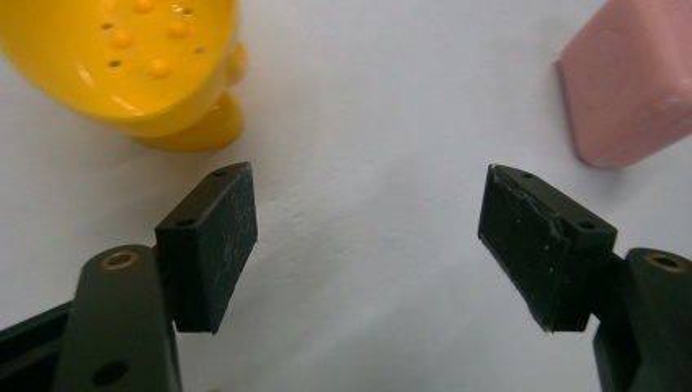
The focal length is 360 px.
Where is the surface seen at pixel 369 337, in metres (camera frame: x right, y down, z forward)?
(0.009, 0.051, 0.129)

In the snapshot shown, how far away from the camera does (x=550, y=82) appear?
19.9cm

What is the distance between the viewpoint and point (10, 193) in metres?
0.132

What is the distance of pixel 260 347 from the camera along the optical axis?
0.123m

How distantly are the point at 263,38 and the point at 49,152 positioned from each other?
0.354ft

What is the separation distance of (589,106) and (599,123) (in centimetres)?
1.2

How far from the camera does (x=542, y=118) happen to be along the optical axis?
18.6 centimetres

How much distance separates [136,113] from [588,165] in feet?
0.670

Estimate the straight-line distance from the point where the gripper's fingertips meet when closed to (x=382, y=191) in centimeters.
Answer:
4.8

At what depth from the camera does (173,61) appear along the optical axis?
140mm

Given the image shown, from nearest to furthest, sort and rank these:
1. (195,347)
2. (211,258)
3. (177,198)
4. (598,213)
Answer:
(211,258)
(195,347)
(177,198)
(598,213)

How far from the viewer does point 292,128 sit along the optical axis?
162 mm

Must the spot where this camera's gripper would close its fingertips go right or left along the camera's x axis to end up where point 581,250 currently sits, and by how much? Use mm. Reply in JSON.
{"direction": "right", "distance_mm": 44}

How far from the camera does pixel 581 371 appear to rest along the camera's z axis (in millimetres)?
134

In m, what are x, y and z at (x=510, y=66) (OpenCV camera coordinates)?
(0.093, -0.074, 0.200)

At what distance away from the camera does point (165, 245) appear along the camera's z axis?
0.236ft

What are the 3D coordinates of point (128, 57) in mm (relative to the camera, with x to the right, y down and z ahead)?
(-86, -54, 138)

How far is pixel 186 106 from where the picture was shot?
10.2 centimetres

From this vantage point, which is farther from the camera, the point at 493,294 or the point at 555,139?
the point at 555,139

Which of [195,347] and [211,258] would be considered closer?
[211,258]

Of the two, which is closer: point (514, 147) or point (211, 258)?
point (211, 258)

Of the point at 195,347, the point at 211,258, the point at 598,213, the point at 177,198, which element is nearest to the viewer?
the point at 211,258

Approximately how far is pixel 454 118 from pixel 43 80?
16.0 cm

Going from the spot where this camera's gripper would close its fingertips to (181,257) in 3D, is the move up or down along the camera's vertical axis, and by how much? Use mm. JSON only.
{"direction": "down", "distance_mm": 17}

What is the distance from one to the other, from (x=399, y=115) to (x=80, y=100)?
126mm

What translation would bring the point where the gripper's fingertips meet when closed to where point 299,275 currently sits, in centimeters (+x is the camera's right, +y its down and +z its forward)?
(-2.2, 3.5, 2.7)

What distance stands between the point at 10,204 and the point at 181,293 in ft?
0.353
